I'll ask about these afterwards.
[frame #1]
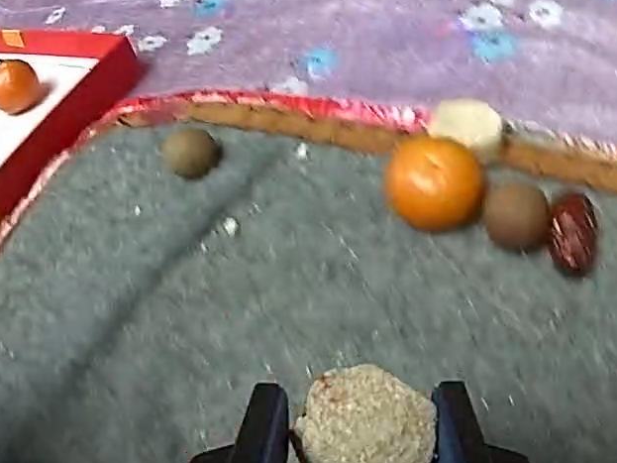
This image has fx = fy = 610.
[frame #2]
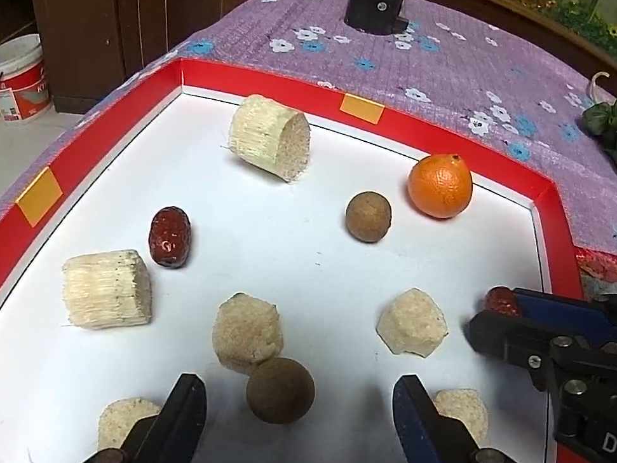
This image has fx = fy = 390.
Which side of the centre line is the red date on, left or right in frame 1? right
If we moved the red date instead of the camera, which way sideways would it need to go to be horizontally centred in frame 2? right
